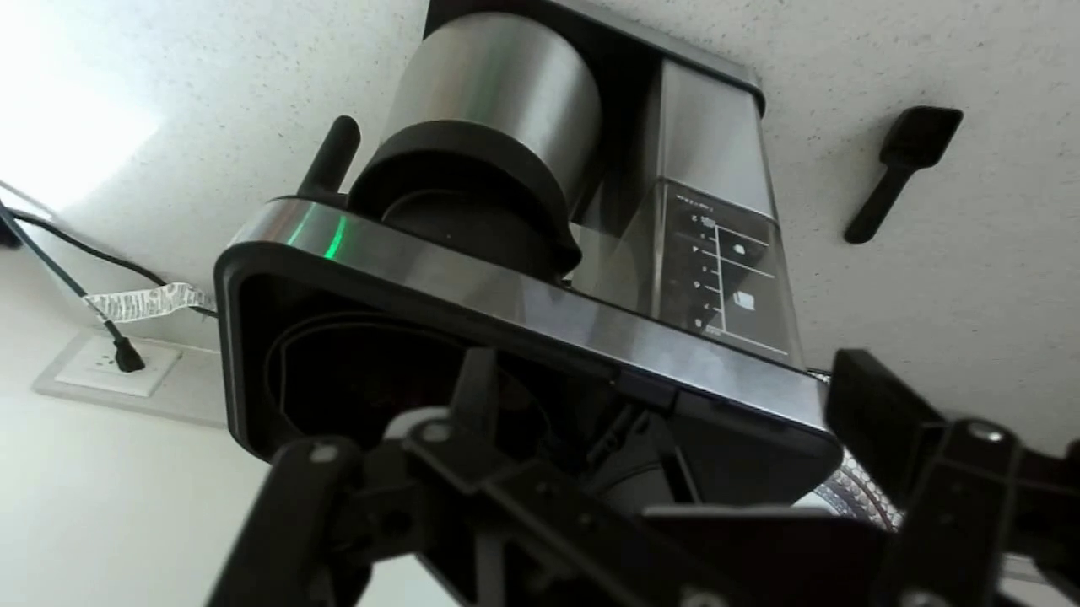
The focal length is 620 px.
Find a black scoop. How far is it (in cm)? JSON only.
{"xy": [904, 159], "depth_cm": 47.9}
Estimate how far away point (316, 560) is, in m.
0.084
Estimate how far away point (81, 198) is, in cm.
68.9
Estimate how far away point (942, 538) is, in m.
0.082
